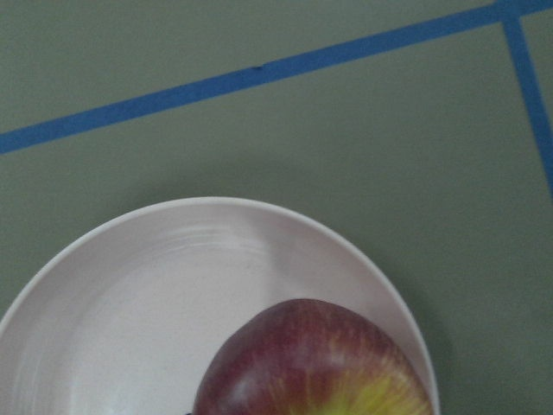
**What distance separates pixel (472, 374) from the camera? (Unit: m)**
Estimated at 0.196 meters.

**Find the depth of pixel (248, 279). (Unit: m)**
I'd estimate 0.189 meters.

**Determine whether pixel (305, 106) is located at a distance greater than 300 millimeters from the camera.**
No.

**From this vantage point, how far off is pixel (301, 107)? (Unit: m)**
Roughly 0.201 meters from the viewpoint.

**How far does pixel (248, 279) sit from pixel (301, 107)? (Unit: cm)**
Around 8.9 centimeters, point to point.

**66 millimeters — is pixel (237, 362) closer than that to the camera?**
No.

